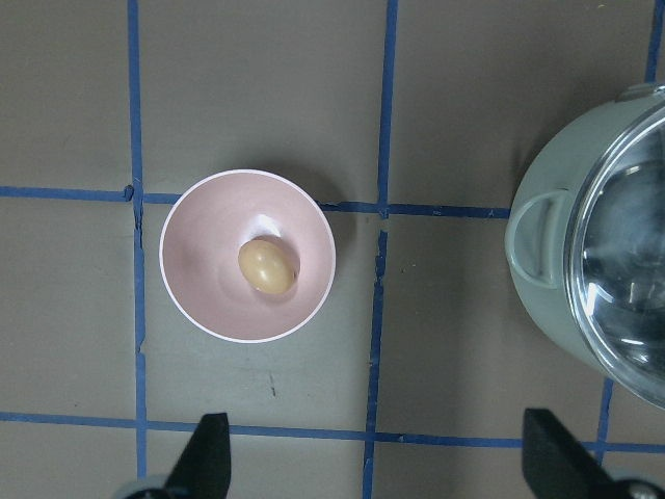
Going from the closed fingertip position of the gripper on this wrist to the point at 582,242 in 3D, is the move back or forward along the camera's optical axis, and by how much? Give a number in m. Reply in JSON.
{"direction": "forward", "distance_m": 0.164}

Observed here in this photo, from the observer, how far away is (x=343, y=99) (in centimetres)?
42.4

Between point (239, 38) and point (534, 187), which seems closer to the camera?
point (534, 187)

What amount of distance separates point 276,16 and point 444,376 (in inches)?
14.25

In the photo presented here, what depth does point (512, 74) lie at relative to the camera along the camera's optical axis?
0.420 metres

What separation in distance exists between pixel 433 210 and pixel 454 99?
0.325 ft

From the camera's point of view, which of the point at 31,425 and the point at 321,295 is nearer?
the point at 321,295

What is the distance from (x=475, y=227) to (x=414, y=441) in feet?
0.713

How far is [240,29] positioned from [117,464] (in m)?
0.433

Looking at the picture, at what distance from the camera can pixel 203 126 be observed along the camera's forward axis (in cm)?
43.0

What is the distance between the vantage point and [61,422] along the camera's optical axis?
475 millimetres

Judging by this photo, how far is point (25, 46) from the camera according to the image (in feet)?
1.383

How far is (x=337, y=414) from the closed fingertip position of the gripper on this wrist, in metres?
0.325

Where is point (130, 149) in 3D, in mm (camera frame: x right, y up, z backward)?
(-187, 90, -434)

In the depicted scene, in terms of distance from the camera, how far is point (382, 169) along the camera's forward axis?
0.433 meters

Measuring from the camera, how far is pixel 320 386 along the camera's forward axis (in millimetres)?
465

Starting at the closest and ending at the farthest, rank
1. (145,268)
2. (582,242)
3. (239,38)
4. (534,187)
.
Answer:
(582,242) < (534,187) < (239,38) < (145,268)

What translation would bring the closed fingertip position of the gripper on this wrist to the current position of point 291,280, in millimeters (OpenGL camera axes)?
(-53, 30, -272)

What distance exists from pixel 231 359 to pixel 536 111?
1.185 feet

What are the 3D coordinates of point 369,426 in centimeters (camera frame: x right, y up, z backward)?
(3.2, -17.4, -47.0)

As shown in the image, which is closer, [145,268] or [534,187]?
[534,187]

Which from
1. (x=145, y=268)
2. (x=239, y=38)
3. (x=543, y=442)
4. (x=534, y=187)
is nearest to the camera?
(x=543, y=442)

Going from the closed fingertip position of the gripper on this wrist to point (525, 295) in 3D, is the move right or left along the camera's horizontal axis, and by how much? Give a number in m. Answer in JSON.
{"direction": "right", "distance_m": 0.149}

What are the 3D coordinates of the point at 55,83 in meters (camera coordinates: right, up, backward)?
(-0.250, 0.147, -0.426)

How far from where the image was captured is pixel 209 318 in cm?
39.2

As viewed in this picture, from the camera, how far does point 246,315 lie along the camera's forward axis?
0.418 metres

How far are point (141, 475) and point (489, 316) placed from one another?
379 millimetres
